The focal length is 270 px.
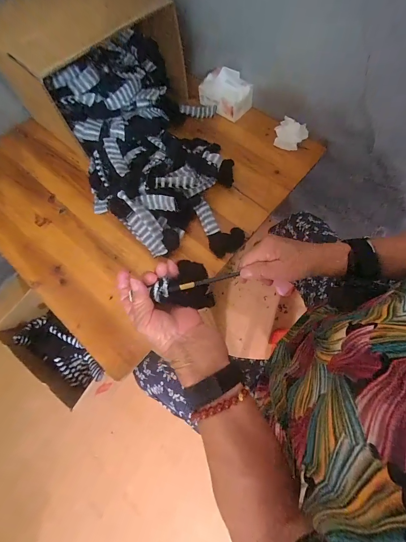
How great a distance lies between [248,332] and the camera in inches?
39.75

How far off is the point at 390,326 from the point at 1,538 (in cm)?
115.9

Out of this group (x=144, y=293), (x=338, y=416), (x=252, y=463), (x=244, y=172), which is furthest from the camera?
(x=244, y=172)

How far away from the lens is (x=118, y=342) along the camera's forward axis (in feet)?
1.841

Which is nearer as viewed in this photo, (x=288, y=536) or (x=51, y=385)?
(x=288, y=536)

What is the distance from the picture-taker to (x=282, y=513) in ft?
0.814

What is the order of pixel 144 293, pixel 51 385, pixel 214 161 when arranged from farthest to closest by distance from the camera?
pixel 51 385, pixel 214 161, pixel 144 293

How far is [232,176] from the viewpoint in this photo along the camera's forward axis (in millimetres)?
654

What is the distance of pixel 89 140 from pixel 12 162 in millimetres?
264

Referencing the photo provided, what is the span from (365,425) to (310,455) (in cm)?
6.0

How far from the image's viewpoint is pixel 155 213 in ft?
1.988

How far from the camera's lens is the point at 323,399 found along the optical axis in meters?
0.250

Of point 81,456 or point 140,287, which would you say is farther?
point 81,456

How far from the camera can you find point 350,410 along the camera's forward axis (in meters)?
0.215

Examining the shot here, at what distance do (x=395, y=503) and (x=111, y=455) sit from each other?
0.962m

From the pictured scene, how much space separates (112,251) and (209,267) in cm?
22.8

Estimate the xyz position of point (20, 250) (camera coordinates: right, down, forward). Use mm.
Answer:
(-407, -51, 632)

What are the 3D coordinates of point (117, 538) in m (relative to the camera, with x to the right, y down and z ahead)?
(-0.239, 0.761, 0.856)

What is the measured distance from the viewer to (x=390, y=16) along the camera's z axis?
0.997 feet

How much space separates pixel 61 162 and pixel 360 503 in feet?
2.791

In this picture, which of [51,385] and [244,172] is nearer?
[244,172]

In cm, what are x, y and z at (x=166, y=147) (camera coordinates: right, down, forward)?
(-8.2, -28.7, 60.1)

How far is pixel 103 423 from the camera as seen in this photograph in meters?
0.934
